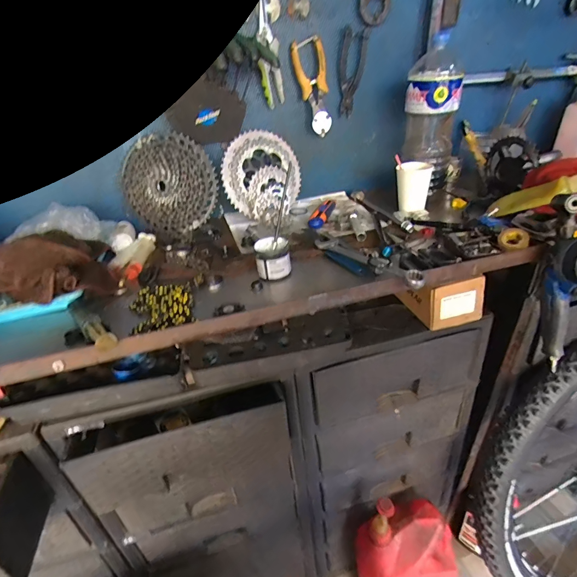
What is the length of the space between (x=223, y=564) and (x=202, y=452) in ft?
1.48

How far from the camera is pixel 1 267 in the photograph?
50.1 cm

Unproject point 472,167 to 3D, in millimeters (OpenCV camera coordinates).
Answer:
(432, -285, 837)

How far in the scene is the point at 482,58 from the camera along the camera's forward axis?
77.0cm

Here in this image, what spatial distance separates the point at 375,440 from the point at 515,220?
48.0 cm

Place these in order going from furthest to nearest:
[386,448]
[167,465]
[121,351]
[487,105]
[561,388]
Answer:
[487,105] > [386,448] > [561,388] > [167,465] > [121,351]

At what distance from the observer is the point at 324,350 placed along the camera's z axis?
526 mm

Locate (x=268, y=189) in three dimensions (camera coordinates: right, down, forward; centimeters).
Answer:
(-4.1, -20.2, 73.0)

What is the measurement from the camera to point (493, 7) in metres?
0.71

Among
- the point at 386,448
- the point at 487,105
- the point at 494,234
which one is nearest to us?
the point at 494,234

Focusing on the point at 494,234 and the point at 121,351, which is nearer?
the point at 121,351

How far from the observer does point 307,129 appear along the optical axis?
75.6 cm

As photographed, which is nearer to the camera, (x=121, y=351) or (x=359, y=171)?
(x=121, y=351)

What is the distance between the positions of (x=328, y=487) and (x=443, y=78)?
84.3cm

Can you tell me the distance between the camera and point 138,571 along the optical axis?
706mm

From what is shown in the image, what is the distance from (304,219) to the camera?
2.468 ft

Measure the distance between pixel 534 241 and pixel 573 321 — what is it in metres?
0.24

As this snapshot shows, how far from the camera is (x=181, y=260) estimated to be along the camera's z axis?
619mm

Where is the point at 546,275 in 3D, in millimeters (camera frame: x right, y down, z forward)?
(389, -20, 537)

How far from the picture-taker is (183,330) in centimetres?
44.7

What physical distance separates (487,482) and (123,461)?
656 millimetres

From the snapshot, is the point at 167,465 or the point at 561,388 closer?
the point at 167,465

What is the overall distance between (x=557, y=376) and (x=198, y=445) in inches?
25.36
